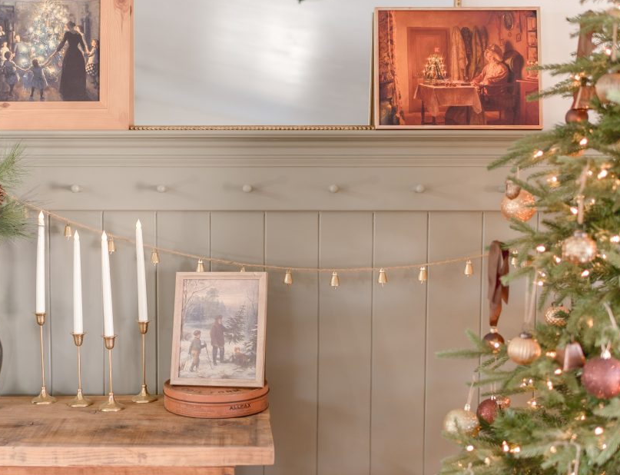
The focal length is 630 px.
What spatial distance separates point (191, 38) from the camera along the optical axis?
157cm

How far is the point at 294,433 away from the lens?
1.60 m

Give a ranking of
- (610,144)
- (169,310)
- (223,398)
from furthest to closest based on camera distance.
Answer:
(169,310) > (223,398) > (610,144)

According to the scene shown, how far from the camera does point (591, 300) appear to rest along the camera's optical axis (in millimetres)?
1020

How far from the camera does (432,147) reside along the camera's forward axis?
1.57m

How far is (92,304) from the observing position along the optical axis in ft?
5.19

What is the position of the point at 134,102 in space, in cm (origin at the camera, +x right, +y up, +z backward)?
(-44, 34, -157)

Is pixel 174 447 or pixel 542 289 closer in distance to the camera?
pixel 174 447

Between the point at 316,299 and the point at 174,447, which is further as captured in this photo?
the point at 316,299

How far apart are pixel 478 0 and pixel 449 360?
922mm

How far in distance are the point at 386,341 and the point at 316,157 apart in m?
0.50

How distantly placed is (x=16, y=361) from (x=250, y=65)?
96cm

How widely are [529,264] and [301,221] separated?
0.65 meters

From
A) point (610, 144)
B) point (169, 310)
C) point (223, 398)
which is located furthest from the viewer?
point (169, 310)

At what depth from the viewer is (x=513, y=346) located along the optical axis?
3.44 ft

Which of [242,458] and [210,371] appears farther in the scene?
[210,371]

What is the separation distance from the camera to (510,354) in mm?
1056

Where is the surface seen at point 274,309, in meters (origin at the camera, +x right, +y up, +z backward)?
(-0.09, -0.18, -1.59)

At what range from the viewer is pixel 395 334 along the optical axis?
5.28 ft

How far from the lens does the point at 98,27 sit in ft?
5.08

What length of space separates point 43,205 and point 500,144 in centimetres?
115

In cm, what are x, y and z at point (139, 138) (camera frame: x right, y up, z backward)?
(-42, 24, -152)

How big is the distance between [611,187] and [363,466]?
37.4 inches
